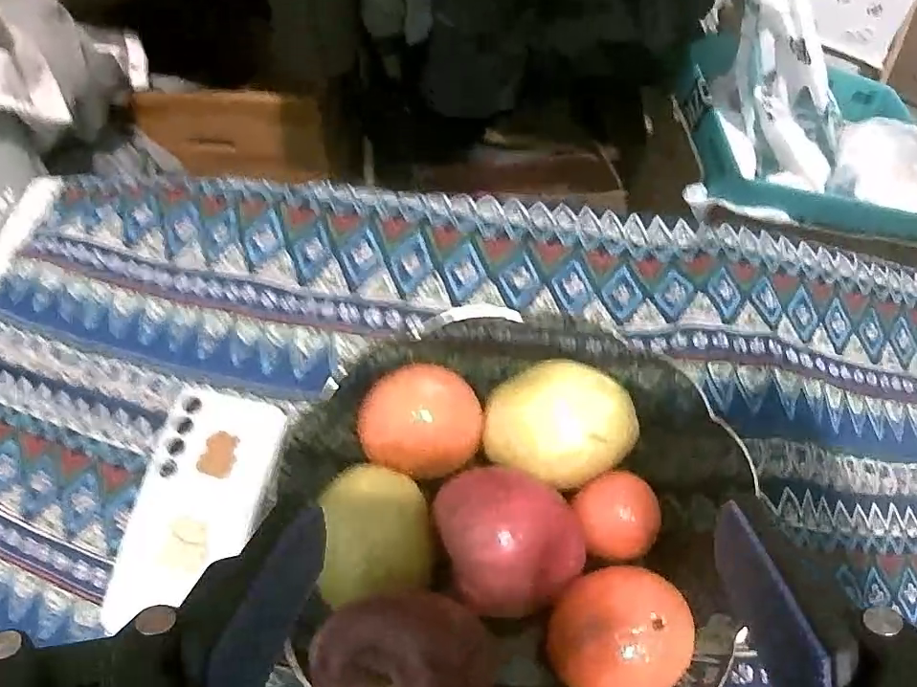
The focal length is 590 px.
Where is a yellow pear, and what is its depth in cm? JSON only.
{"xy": [560, 424], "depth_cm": 27.7}
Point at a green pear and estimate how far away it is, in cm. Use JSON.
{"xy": [372, 539], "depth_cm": 24.1}
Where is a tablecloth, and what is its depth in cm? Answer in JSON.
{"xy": [904, 424], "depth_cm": 36.9}
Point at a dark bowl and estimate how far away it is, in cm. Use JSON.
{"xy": [699, 433], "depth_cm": 29.7}
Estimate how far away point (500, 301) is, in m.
0.38
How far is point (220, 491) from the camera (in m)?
0.29
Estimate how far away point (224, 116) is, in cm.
71.6
